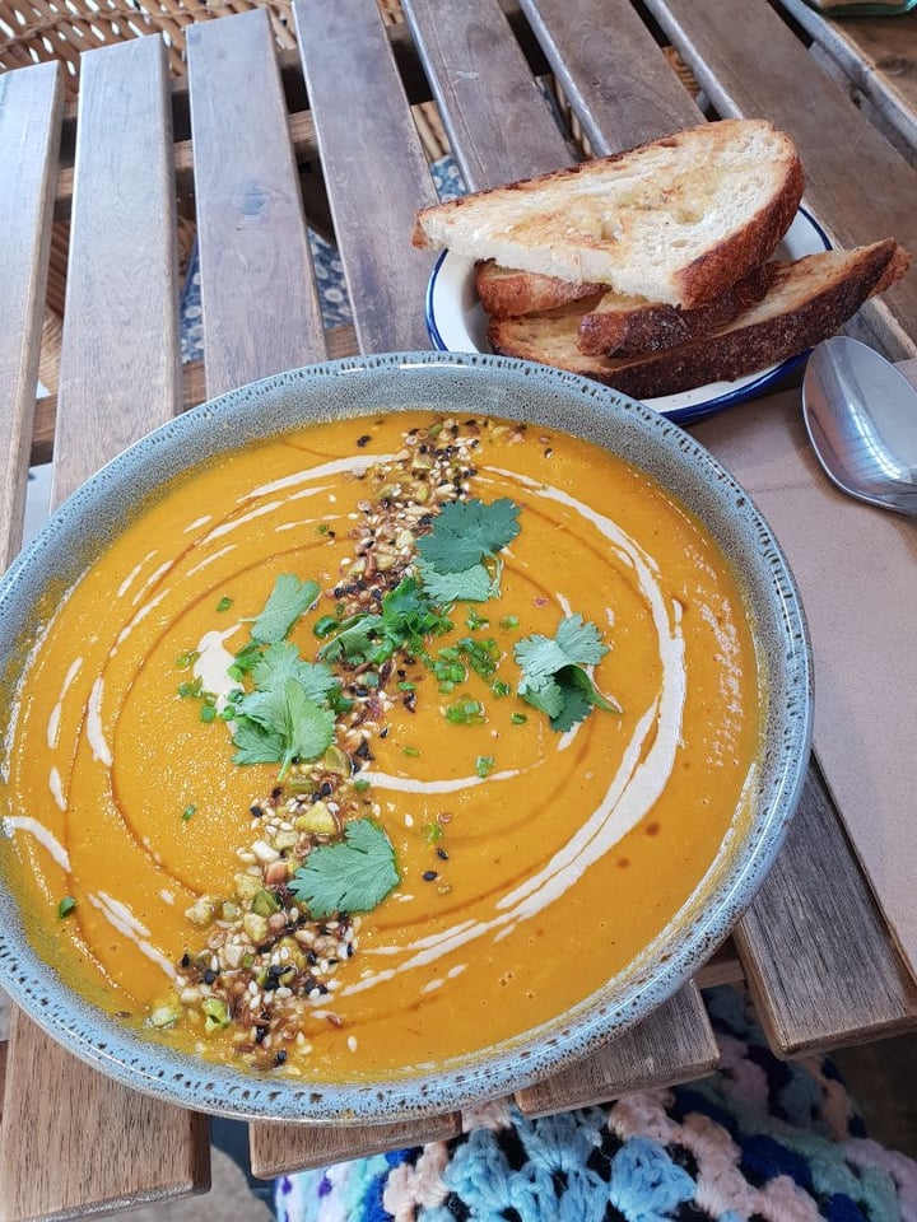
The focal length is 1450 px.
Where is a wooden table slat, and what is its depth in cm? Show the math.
Position in the image: (116, 264)
Opposite edges: (74, 489), (139, 38)
Apparent span = √((139 − 74)² + (489 − 38)²) = 456 px
Real span ≈ 17.6 cm
Depth = focal length × real span ÷ apparent span = 1450 × 17.6 ÷ 456 = 56.0 cm
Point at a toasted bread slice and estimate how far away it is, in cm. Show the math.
Position in the image: (638, 214)
Opposite edges: (413, 241), (799, 191)
Apparent span = √((799 − 413)² + (241 − 191)²) = 389 px
Real span ≈ 13.0 cm
Depth = focal length × real span ÷ apparent span = 1450 × 13.0 ÷ 389 = 48.5 cm
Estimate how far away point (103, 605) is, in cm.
41.9
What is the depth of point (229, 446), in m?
0.443
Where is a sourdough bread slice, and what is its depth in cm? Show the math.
Position in the image: (732, 345)
Opposite edges: (496, 349), (904, 269)
Apparent span = √((904 − 496)² + (349 − 269)²) = 416 px
Real span ≈ 12.9 cm
Depth = focal length × real span ÷ apparent span = 1450 × 12.9 ÷ 416 = 45.0 cm
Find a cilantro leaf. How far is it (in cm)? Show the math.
Position in the image: (348, 872)
Opposite edges: (301, 901), (391, 844)
Apparent span = √((391 − 301)² + (901 − 844)²) = 107 px
Real span ≈ 2.7 cm
Depth = focal length × real span ÷ apparent span = 1450 × 2.7 ÷ 107 = 36.6 cm
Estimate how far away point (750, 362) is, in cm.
44.6
